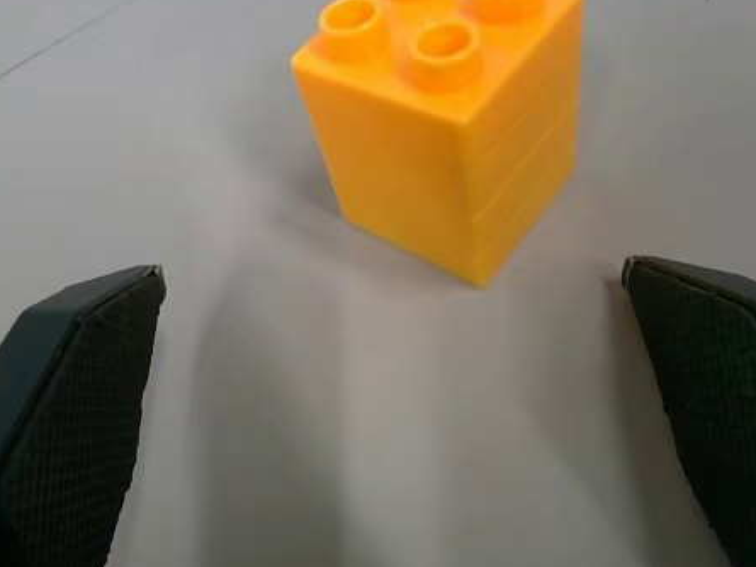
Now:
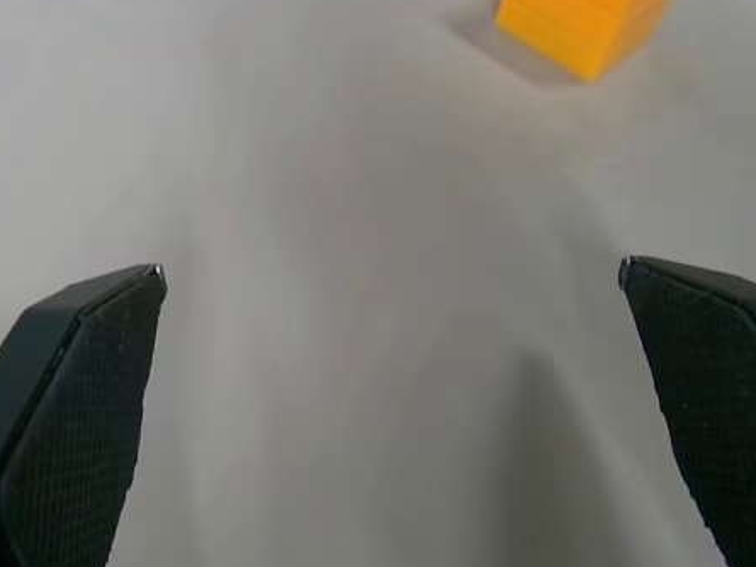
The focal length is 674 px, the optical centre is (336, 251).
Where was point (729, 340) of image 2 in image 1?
on the gripper
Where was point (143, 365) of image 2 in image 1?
on the gripper
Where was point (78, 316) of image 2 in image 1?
on the gripper
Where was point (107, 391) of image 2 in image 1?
on the gripper
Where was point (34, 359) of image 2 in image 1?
on the gripper
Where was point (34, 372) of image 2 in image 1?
on the gripper
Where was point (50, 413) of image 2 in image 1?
on the gripper
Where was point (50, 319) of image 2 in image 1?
on the gripper
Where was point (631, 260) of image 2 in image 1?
on the gripper
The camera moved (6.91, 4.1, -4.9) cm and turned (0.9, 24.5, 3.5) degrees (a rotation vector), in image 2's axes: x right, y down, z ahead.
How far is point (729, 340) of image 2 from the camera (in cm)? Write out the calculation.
In image 1: it moves with the camera, so can't triangulate
Depth by eye ≈ 7.5 cm
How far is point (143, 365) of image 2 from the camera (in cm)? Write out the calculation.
In image 1: it moves with the camera, so can't triangulate
Depth by eye ≈ 9.2 cm
